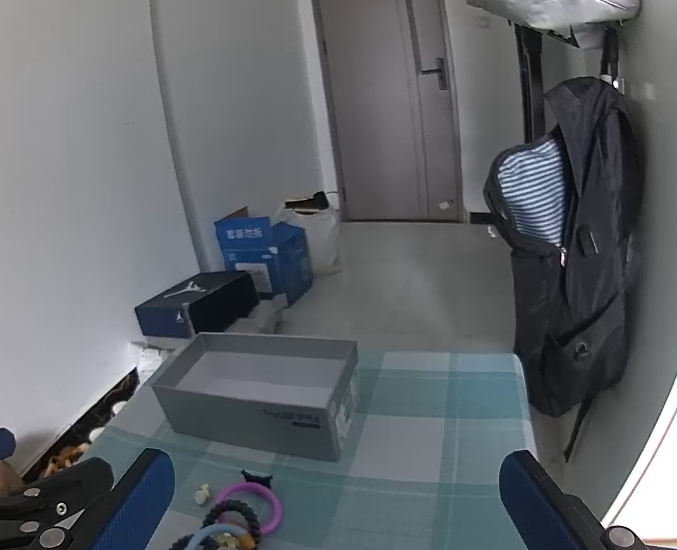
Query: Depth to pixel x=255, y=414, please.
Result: About 30.2 cm.
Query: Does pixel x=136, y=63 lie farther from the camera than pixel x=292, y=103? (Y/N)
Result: N
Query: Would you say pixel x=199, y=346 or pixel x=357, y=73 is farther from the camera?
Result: That would be pixel x=357, y=73.
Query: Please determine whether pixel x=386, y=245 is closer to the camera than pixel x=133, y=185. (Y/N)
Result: N
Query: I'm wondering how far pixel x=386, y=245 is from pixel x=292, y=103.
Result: Close to 102.9 cm.
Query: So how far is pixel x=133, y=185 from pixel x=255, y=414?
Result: ~113.3 cm
